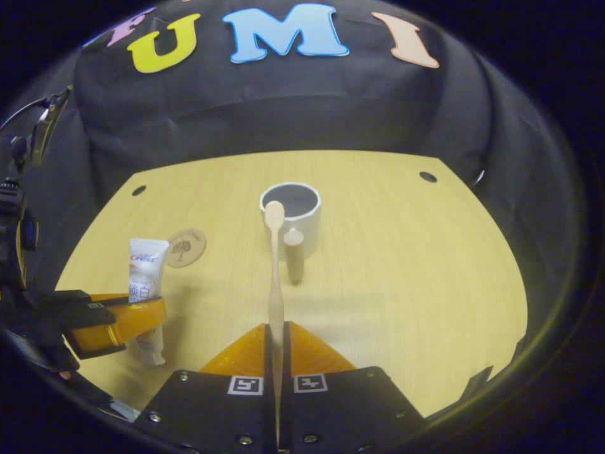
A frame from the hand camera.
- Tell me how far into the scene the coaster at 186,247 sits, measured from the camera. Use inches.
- The camera is 12 inches from the coaster at 186,247.
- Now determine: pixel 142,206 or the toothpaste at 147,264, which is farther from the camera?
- Pixel 142,206 is further away.
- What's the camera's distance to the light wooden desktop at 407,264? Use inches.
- Maybe 11 inches.
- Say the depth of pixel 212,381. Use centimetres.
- Somewhere near 6 centimetres.
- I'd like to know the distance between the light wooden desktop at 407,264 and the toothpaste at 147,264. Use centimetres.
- Best guess: 35 centimetres.
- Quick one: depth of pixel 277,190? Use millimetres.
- It's about 295 millimetres away.
